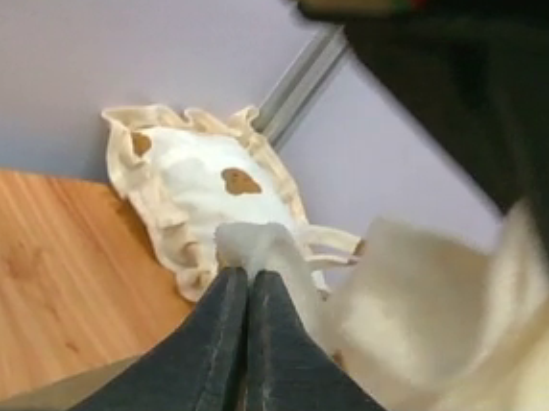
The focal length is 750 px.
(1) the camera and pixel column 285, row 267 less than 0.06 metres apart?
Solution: no
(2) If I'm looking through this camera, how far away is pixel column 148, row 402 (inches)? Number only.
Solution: 3.2
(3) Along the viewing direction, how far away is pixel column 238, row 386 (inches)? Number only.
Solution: 3.6
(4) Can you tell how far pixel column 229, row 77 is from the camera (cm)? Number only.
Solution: 70.6
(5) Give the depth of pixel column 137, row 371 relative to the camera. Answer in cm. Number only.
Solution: 9.3
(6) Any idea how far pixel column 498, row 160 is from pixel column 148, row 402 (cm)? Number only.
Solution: 8.3
